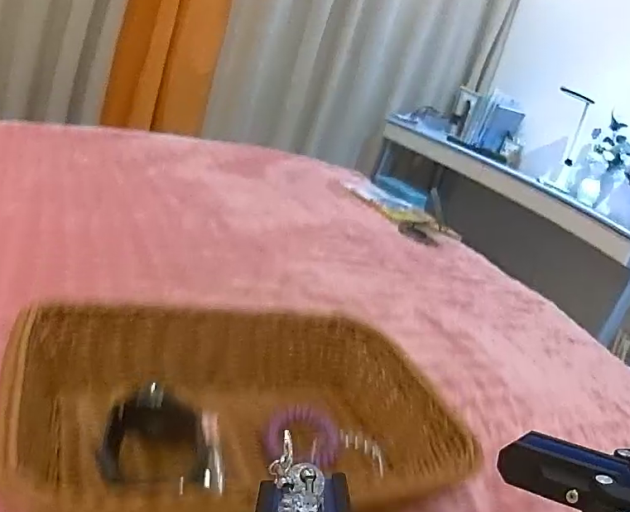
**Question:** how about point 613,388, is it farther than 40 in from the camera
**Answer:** no

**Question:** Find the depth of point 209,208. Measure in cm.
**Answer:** approx. 82.7 cm

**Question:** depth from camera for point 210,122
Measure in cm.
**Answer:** approx. 208.1 cm

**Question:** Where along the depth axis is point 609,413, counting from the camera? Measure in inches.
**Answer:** approx. 22.1 in

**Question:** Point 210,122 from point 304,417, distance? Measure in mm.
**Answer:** approx. 1925 mm

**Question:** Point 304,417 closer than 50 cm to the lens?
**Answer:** yes

